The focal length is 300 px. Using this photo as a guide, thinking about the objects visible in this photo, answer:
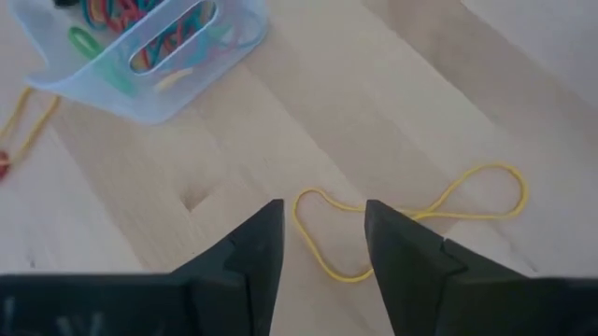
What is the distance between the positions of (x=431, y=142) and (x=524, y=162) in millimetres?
56

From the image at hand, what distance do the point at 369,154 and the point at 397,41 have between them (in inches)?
3.26

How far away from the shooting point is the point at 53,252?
21.2 cm

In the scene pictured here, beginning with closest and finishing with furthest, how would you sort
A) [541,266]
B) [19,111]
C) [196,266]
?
[196,266] → [541,266] → [19,111]

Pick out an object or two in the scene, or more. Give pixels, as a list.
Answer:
- yellow band [413, 214]

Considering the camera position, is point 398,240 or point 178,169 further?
point 178,169

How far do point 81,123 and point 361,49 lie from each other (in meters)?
0.215

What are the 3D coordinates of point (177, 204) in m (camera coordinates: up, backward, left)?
(-0.026, -0.207, 0.082)

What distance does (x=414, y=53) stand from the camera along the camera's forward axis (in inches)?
8.10

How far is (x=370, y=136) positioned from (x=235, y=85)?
4.01 inches

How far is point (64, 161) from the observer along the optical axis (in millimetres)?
225

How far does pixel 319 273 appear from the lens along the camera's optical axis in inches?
7.35

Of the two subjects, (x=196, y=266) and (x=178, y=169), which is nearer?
(x=196, y=266)

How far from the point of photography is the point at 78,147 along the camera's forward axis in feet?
0.742

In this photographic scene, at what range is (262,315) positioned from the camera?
0.073 meters

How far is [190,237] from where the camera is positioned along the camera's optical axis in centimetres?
20.2

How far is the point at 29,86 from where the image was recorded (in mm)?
243

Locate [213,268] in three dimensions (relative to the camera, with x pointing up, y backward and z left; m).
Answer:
(-0.020, -0.060, 0.017)
